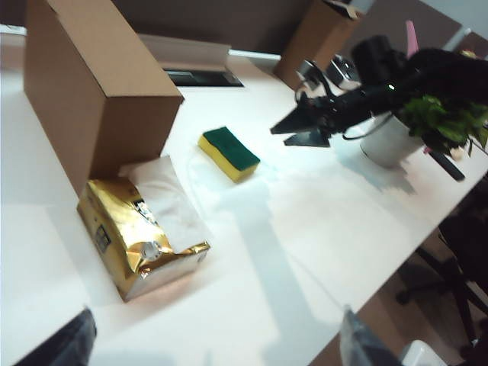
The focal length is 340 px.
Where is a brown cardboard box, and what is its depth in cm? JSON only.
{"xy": [105, 103], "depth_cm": 34.1}
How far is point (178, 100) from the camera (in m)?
0.398
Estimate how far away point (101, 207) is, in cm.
39.0
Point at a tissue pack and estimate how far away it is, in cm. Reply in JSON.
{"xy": [141, 261], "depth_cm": 36.4}
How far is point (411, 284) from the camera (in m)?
2.052
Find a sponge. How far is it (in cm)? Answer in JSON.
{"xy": [221, 145], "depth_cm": 62.8}
